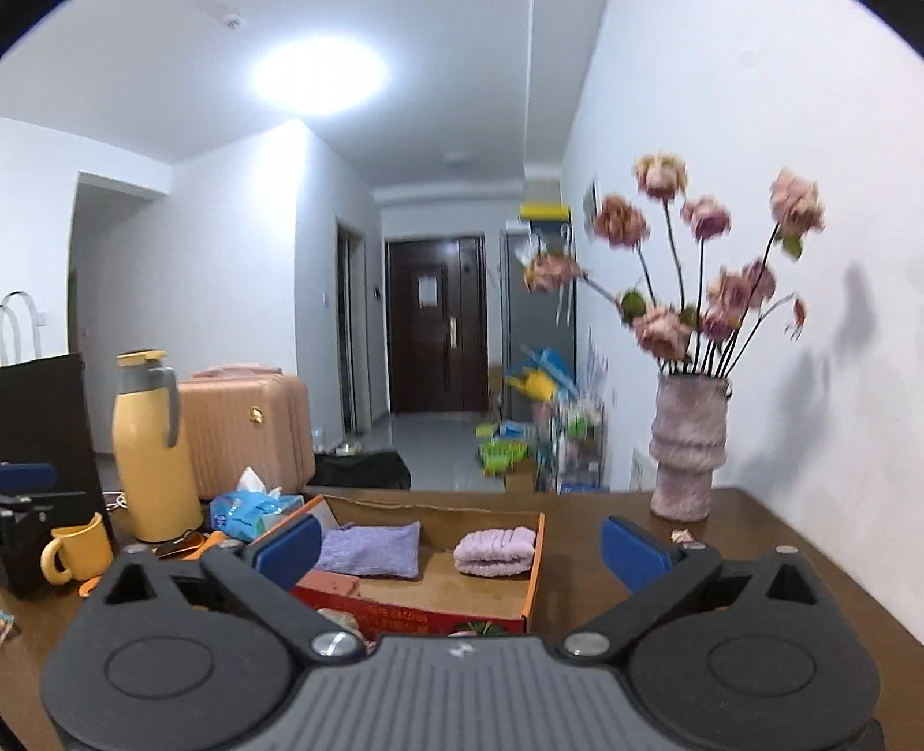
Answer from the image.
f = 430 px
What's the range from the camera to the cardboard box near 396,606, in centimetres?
35.8 centimetres.
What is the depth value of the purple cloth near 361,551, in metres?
0.532 metres.
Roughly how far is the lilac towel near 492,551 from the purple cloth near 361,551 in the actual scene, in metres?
0.170 metres.
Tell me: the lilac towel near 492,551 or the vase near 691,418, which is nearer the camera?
The lilac towel.
